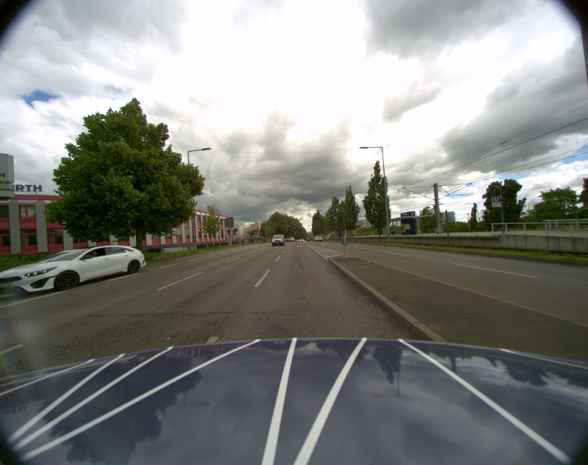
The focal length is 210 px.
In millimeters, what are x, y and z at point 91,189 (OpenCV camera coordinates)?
(-11690, -2575, 11860)

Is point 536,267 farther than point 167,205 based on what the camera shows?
No

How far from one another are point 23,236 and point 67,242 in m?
3.79

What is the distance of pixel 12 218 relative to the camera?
24065 mm

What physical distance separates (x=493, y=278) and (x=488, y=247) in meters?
14.2

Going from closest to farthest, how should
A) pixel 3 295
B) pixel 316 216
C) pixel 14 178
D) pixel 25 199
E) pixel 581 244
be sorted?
pixel 3 295
pixel 581 244
pixel 14 178
pixel 25 199
pixel 316 216

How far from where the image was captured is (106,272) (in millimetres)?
8197

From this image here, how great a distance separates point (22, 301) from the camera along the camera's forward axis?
6322 millimetres

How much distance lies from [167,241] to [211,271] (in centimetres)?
3102

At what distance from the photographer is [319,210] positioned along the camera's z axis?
7565 cm

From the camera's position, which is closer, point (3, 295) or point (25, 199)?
point (3, 295)

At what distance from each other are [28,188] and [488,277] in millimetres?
43840

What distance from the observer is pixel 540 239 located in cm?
1418

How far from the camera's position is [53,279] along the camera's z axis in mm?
6506

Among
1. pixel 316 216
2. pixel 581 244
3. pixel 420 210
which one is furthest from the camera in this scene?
pixel 316 216

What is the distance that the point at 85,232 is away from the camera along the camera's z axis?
43.6ft

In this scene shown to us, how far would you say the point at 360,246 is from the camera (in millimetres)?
23754

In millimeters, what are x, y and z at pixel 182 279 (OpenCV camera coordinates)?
(-4602, 1829, 8428)

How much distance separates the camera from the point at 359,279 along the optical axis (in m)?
6.55

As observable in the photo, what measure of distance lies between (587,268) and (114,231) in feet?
78.1

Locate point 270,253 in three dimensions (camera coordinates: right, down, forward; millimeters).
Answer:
(-2239, 1688, 18597)

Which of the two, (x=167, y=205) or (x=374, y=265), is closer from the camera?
(x=374, y=265)

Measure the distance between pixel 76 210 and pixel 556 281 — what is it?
22.6m
